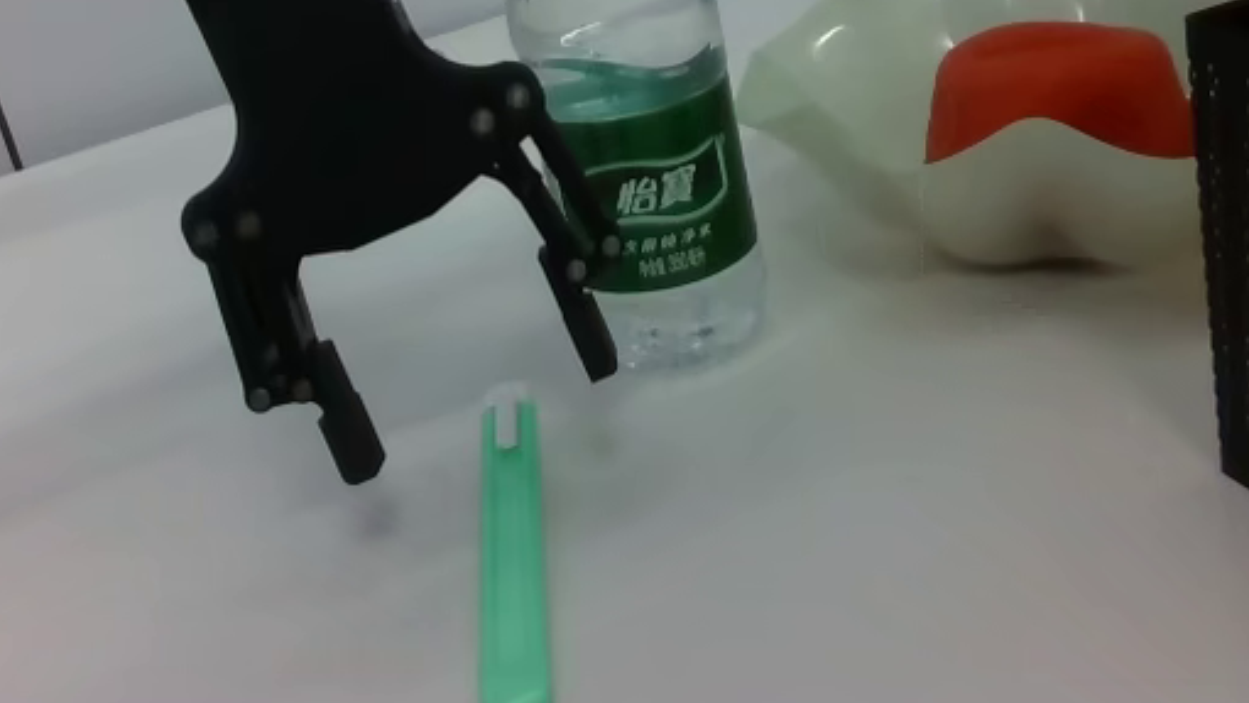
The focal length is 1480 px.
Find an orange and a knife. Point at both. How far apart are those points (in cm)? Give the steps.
Orange: pixel (1059, 91), depth ≈ 42.2 cm
Knife: pixel (508, 569), depth ≈ 34.8 cm
Offset across the image ≈ 19.0 cm
Depth offset = 42.2 - 34.8 = 7.4 cm
Total distance = sqrt(offset across the image^2 + depth offset^2) = sqrt(19.0^2 + 7.4^2) = 20.4 cm
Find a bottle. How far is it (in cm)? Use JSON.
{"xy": [633, 113], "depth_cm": 40.7}
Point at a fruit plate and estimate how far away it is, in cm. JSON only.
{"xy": [873, 82], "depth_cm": 55.8}
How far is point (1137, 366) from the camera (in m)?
0.390
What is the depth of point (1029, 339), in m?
0.415
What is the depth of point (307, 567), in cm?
38.0
